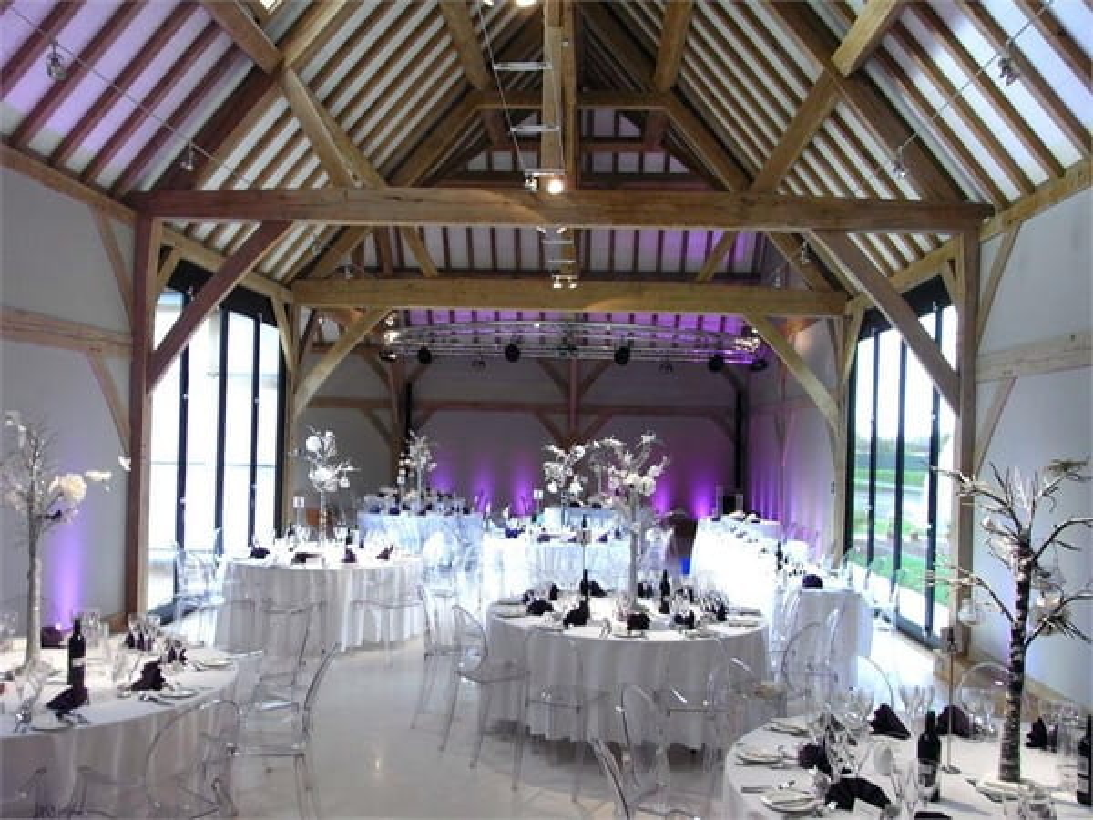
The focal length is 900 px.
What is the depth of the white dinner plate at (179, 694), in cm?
426.6
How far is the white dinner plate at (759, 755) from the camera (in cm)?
362.5
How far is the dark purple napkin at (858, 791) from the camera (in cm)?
314.5
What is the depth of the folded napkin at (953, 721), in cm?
401.6
